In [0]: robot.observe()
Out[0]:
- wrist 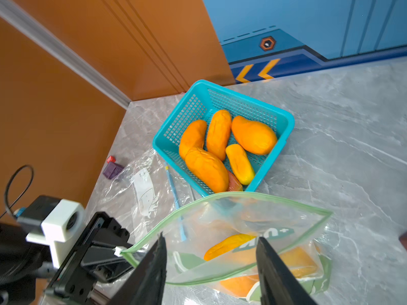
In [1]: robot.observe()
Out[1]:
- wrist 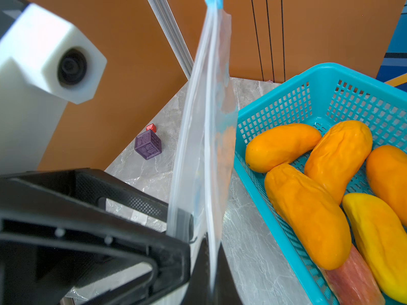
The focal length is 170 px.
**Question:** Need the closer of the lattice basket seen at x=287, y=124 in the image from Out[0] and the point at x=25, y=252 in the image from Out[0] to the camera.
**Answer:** point at x=25, y=252 in the image from Out[0]

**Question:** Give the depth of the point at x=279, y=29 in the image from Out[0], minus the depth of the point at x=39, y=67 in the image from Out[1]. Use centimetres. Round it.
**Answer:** 37

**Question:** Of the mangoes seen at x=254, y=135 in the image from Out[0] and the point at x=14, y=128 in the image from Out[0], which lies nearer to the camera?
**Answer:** mangoes seen at x=254, y=135 in the image from Out[0]

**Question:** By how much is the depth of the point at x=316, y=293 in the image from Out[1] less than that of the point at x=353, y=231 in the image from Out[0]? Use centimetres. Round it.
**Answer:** 17

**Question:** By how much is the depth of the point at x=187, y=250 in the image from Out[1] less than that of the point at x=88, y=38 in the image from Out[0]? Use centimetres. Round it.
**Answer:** 55

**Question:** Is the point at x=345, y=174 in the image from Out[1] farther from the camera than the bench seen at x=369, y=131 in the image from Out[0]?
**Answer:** Nope.

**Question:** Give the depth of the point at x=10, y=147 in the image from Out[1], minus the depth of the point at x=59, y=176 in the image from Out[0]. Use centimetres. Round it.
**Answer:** -62

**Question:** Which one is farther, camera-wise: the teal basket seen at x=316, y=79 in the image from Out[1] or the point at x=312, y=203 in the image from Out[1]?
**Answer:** teal basket seen at x=316, y=79 in the image from Out[1]

